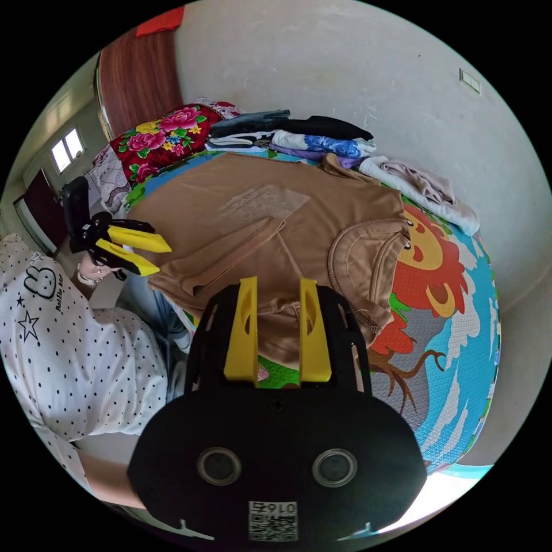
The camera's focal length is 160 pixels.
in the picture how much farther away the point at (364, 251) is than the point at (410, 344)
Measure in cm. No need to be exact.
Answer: 9 cm
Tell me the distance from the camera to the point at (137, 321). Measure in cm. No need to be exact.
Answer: 36 cm
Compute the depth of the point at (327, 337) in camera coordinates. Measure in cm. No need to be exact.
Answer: 7 cm
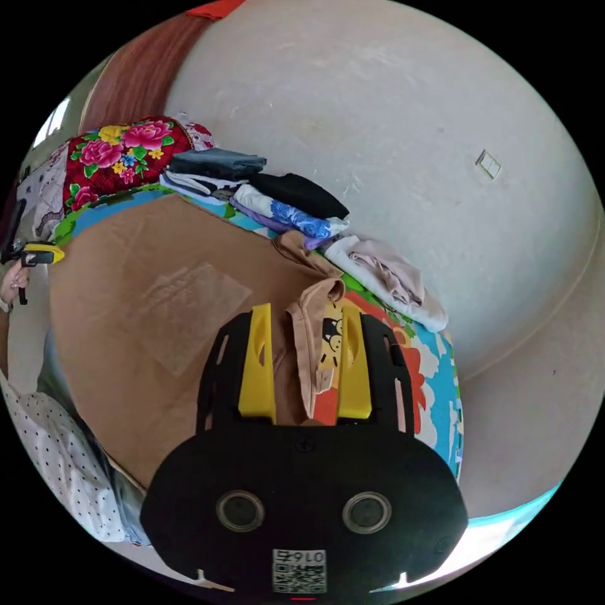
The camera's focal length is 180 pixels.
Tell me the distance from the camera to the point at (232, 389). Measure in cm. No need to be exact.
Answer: 6 cm
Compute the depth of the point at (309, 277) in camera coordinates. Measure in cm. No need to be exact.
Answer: 45 cm
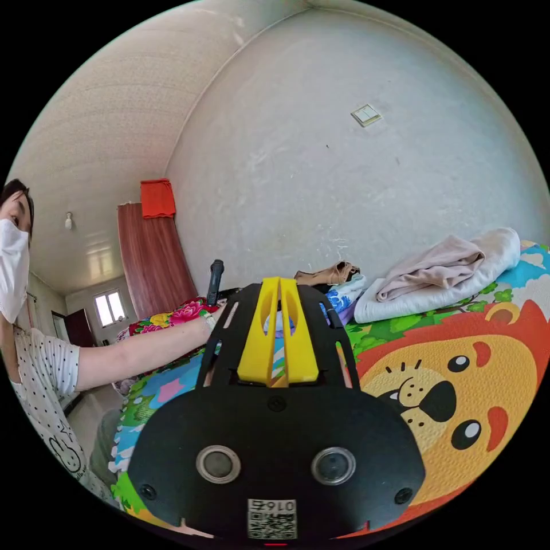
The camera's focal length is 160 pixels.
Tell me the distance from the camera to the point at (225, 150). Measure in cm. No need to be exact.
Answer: 99 cm
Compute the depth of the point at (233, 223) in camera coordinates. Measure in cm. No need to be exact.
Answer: 112 cm
